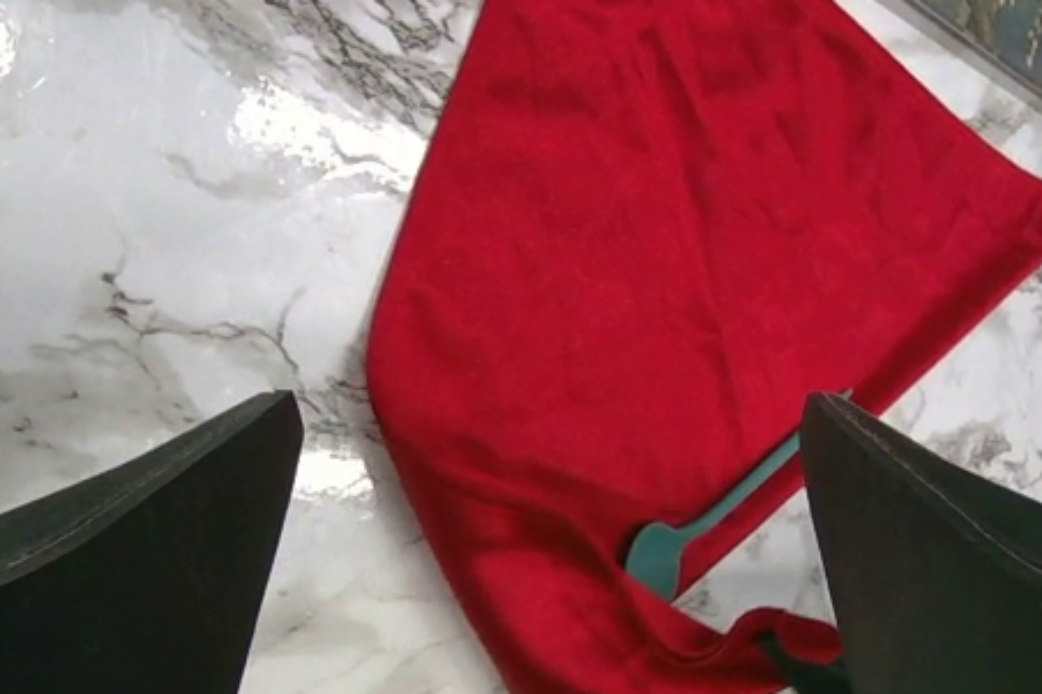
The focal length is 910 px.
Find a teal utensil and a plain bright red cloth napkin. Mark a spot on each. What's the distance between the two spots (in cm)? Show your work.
Teal utensil: at (658, 549), depth ≈ 39.6 cm
Plain bright red cloth napkin: at (695, 210), depth ≈ 38.9 cm
Offset across the image ≈ 14.9 cm
Depth offset = 39.6 - 38.9 = 0.7 cm
Distance = sqrt(offset across the image^2 + depth offset^2) = sqrt(14.9^2 + 0.7^2) = 14.9 cm
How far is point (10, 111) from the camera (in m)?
0.235
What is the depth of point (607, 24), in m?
0.345
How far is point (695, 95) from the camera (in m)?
0.379
